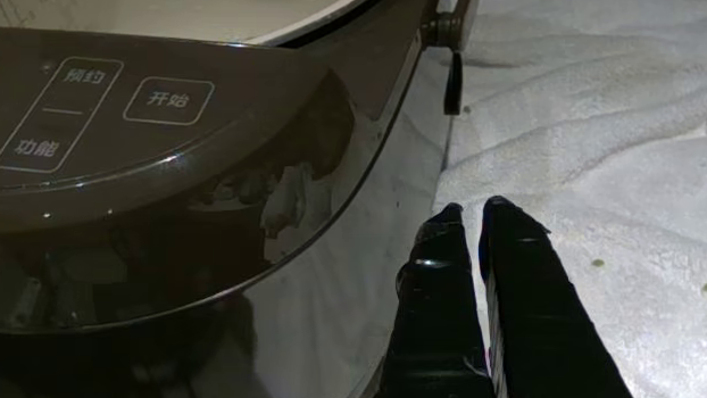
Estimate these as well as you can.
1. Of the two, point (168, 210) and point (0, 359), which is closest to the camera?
point (168, 210)
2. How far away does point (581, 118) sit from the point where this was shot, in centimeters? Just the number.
50.3
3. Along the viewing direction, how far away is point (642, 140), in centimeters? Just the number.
49.5
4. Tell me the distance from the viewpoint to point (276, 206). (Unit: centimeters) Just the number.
17.7
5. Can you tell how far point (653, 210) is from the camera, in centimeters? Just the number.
44.6
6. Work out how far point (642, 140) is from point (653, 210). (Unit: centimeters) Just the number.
6.9
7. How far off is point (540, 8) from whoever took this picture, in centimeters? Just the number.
61.7
